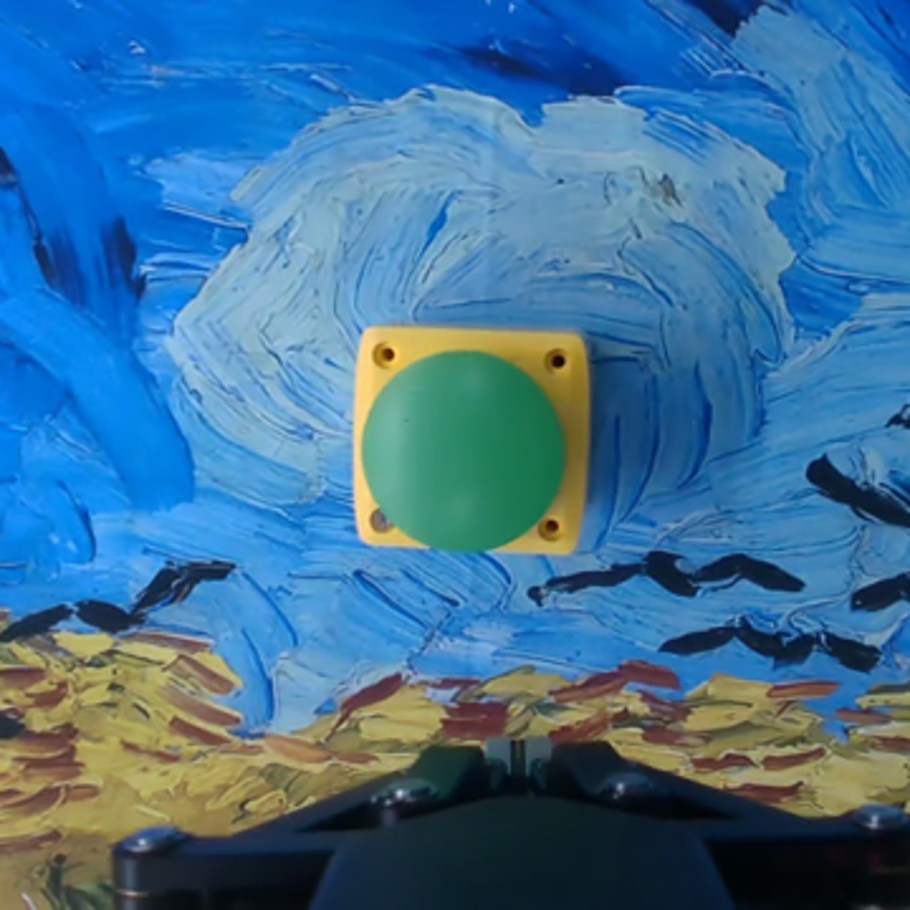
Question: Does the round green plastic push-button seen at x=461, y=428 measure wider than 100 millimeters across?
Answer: no

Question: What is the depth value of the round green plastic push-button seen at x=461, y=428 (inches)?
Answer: about 13.0 inches

